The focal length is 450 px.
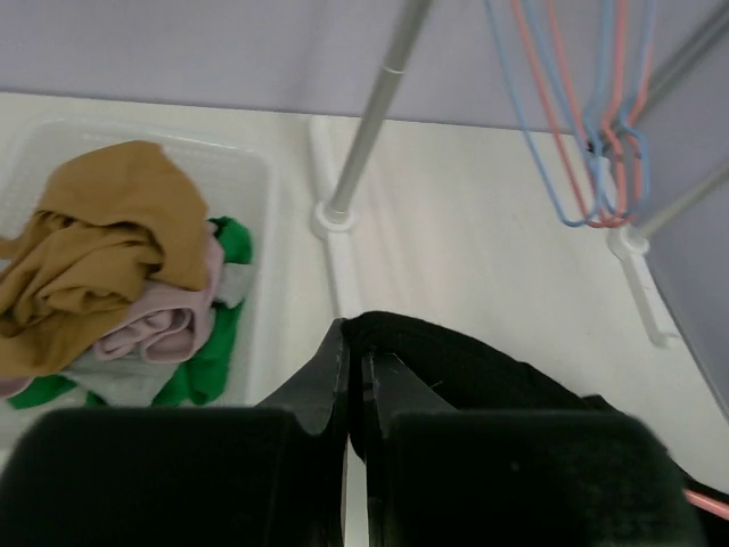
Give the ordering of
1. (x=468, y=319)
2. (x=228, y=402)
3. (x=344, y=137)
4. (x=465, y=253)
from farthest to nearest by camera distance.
(x=344, y=137), (x=465, y=253), (x=468, y=319), (x=228, y=402)

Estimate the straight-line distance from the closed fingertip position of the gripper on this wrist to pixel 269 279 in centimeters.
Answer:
30.9

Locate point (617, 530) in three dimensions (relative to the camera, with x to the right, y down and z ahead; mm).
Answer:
(17, 17, 30)

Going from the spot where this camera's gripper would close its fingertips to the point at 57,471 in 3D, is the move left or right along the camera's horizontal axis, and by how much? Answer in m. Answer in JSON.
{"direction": "left", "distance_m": 0.020}

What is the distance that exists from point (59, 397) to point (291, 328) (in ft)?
0.784

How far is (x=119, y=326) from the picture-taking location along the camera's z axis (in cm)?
37.6

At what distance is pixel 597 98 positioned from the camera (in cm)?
77.3

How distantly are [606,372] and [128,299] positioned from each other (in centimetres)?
60.8

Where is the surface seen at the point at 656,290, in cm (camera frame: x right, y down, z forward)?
(51.0, 2.2, 77.2)

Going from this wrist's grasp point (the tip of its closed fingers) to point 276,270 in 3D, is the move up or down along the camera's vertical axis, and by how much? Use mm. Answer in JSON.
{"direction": "up", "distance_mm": 28}

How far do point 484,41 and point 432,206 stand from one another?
254mm

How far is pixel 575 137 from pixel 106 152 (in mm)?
797

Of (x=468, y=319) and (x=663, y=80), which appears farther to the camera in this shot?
(x=663, y=80)

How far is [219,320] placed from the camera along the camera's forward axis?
44.6cm

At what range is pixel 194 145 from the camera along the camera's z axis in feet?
1.640

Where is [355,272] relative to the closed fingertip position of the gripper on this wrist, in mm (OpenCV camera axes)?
(-12, -26, 445)

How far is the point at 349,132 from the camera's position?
0.723 meters

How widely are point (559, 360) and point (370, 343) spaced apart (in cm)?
56.2

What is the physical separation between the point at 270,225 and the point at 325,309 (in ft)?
0.450

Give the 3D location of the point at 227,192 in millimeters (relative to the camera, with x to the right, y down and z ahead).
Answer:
(-169, -104, 540)

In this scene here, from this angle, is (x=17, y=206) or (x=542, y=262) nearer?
(x=17, y=206)

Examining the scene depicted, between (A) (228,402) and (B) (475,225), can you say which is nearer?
(A) (228,402)

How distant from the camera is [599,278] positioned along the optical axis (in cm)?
71.3

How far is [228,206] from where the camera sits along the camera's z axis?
55.1cm

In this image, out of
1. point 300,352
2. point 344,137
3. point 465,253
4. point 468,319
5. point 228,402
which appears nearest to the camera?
point 228,402

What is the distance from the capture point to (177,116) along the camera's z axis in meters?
0.644

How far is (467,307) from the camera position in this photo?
0.615m
